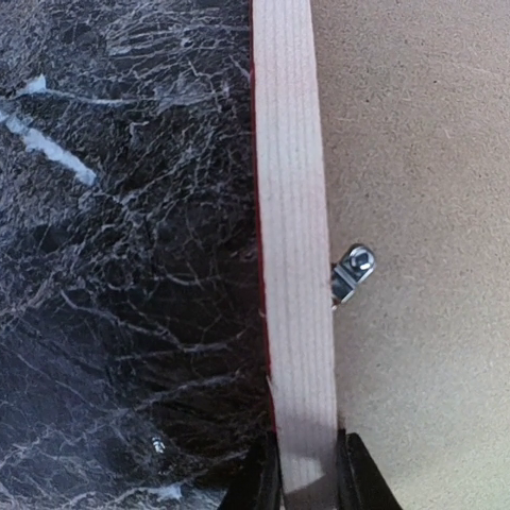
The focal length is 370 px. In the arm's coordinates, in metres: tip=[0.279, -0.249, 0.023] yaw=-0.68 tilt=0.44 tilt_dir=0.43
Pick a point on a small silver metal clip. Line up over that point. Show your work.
Small silver metal clip: pixel (355, 266)
Spot straight below the gripper: (308, 449)
Error right in the picture ≈ 0.014 m
Error up in the picture ≈ 0.051 m
Picture right, in the arm's axes = (cos(yaw), sin(yaw)) = (cos(-0.68), sin(-0.68)) = (0.778, -0.629)
Picture up, in the arm's axes = (-sin(yaw), cos(yaw)) = (0.629, 0.778)
Move = error right · picture right + error up · picture up = 0.014 · (0.778, -0.629) + 0.051 · (0.629, 0.778) = (0.043, 0.031) m
Target = tip + move = (0.279, -0.249) + (0.043, 0.031) = (0.322, -0.218) m
Length of the move = √(0.043² + 0.031²) = 0.053 m
Lined up already (within 0.02 m)? 0.053 ≥ 0.02, so no
